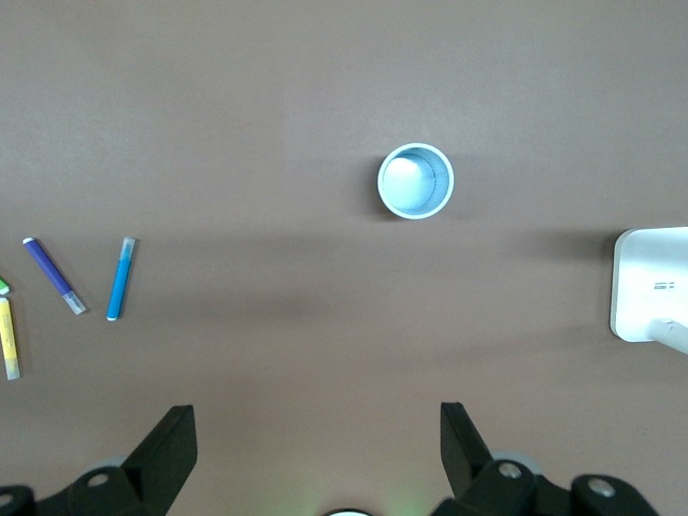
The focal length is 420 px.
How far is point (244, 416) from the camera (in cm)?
66.6
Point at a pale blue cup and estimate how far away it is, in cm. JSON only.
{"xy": [416, 174], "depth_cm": 57.6}
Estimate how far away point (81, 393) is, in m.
0.662
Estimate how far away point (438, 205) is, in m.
0.503
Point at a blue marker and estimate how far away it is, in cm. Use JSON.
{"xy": [127, 246], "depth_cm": 60.8}
